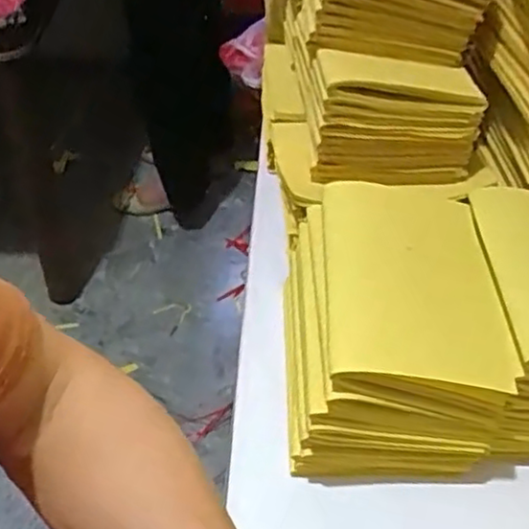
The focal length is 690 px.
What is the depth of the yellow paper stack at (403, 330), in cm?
46.7
